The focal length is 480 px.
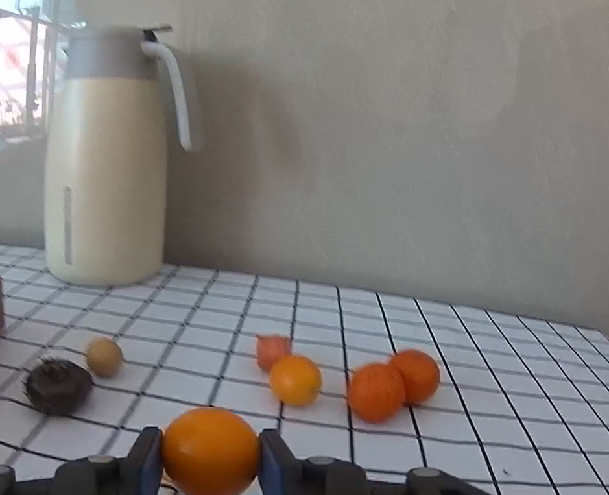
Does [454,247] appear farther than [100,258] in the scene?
Yes

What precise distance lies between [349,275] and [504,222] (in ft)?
0.71

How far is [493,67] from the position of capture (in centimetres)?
54.8

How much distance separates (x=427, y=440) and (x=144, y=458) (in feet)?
0.81

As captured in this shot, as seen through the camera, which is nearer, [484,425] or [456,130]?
[484,425]

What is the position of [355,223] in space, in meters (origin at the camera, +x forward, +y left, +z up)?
(0.596, -0.063, 0.030)

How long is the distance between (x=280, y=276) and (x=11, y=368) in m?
0.36

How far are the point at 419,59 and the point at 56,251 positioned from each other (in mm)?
472

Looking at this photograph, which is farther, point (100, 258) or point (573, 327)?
point (573, 327)

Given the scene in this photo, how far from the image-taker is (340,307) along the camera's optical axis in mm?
521

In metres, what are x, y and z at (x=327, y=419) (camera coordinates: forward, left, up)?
(0.313, -0.018, -0.114)

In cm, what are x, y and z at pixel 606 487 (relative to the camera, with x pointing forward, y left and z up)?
(26.6, -22.6, -15.3)

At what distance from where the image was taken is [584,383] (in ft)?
1.38

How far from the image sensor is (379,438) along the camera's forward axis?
0.30 meters

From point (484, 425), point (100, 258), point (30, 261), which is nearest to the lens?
point (484, 425)

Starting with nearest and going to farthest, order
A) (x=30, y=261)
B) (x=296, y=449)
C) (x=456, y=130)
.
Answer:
(x=296, y=449) → (x=30, y=261) → (x=456, y=130)

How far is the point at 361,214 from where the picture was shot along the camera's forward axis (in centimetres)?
59.3

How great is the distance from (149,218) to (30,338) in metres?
0.19

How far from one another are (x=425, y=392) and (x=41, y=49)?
61.5 cm

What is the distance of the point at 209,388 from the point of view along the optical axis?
1.070 ft

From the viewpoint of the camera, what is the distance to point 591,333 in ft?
1.87

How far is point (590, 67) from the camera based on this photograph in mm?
540

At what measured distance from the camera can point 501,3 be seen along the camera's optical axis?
1.735 feet
